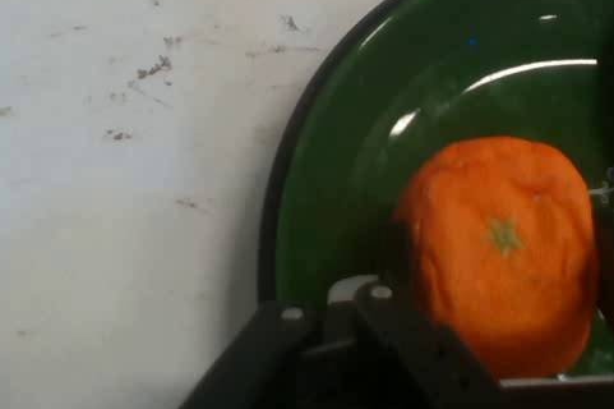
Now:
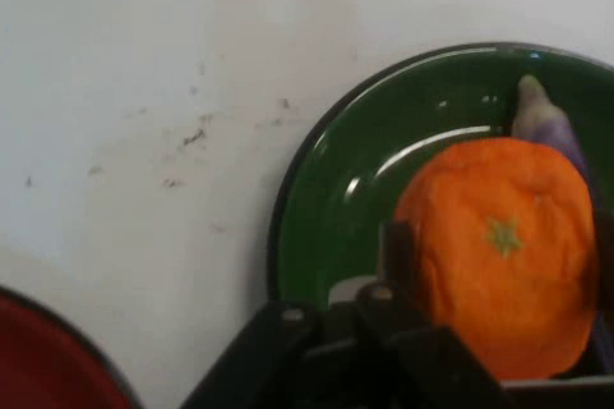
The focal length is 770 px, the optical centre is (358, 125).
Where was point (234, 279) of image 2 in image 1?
[213, 280]
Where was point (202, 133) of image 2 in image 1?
[166, 63]
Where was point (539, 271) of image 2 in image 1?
moved
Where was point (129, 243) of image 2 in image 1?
[52, 224]
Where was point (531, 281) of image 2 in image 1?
moved
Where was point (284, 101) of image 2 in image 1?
[288, 20]
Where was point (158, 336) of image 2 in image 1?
[94, 370]
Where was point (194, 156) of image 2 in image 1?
[155, 96]
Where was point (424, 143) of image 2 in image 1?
[493, 82]
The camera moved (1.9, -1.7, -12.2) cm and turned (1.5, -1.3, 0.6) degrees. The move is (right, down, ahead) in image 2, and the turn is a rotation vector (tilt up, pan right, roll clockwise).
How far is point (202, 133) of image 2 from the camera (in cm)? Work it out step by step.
In image 1: (166, 63)
Lens distortion: small
Without the rotation = (166, 63) rotated by (-1.5, 1.3, -0.6) degrees = (184, 85)
Parallax in y = 85 - 133 = -48 px
Pixels from centre = 85 - 125 = -40 px
Depth = (focal length · move down - pixels from centre · move ahead) / parallax = (770 · (-1.7) - (-40) · (-12.2)) / (-48) = (-1309 - 488) / (-48) = -1797 / (-48) = 37.4 cm
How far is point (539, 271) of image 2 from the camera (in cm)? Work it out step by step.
In image 1: it moved, so can't triangulate
Depth ≈ 16.4 cm
